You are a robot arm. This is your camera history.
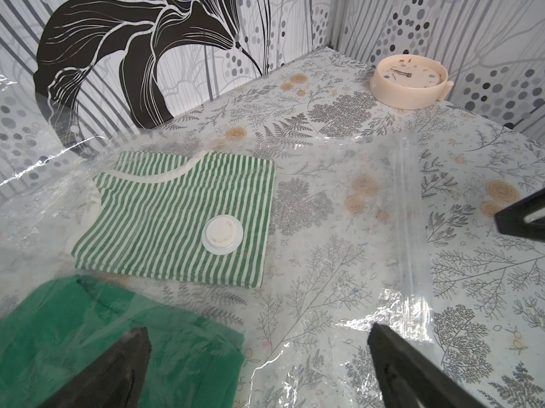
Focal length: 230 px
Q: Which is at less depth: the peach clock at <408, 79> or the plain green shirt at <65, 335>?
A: The plain green shirt
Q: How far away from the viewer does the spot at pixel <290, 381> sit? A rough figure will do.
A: About 22 cm
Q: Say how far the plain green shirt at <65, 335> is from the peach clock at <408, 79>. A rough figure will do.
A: About 63 cm
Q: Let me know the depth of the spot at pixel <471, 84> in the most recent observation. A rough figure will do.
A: About 50 cm
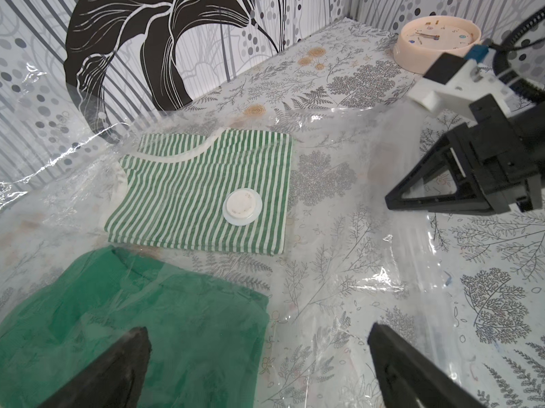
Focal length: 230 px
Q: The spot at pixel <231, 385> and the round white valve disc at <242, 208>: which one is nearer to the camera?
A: The spot at pixel <231, 385>
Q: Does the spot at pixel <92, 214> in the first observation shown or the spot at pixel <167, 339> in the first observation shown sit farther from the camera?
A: The spot at pixel <92, 214> in the first observation shown
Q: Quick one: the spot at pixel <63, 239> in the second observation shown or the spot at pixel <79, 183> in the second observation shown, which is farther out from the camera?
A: The spot at pixel <79, 183> in the second observation shown
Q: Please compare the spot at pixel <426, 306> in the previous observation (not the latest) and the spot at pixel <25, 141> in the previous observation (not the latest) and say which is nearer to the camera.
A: The spot at pixel <426, 306> in the previous observation (not the latest)
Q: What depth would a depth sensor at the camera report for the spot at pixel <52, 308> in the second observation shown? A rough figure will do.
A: About 24 cm
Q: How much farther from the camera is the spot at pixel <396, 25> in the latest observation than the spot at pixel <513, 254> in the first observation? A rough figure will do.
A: 27 cm
